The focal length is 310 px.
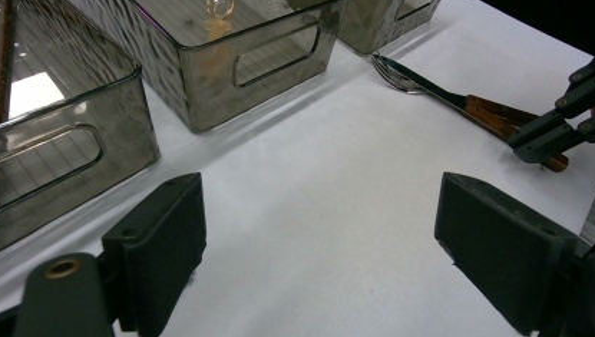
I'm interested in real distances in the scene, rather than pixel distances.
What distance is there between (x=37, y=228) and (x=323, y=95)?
0.746 feet

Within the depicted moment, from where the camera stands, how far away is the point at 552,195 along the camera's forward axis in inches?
10.26

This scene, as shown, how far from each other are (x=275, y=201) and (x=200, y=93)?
0.088 m

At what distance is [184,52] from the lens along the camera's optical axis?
176 millimetres

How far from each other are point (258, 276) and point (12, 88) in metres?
0.231

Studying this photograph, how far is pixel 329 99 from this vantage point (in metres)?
0.283

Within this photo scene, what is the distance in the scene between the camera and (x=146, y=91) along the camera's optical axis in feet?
0.830

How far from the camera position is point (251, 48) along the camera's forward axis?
207 mm

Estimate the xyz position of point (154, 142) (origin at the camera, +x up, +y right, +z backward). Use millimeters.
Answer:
(17, -93, -201)

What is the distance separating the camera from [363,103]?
0.288 m

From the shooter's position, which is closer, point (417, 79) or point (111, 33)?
point (111, 33)

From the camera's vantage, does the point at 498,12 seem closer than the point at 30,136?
No

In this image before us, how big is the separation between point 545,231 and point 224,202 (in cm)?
17.6

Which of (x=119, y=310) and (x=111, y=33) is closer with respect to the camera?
(x=119, y=310)

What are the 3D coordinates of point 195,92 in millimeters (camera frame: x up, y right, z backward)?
(50, -66, -202)

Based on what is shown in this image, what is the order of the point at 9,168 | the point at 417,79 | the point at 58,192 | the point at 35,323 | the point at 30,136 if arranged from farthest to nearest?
1. the point at 417,79
2. the point at 9,168
3. the point at 58,192
4. the point at 30,136
5. the point at 35,323

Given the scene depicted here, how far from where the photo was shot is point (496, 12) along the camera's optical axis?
44.7cm

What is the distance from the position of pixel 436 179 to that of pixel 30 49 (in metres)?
0.349

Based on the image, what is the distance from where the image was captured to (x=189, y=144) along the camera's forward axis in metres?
0.231

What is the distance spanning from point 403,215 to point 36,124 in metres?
0.218

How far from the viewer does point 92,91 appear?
0.480 feet

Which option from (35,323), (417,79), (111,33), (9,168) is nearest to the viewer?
(35,323)

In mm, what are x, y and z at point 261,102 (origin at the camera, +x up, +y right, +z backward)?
(55, -30, -261)
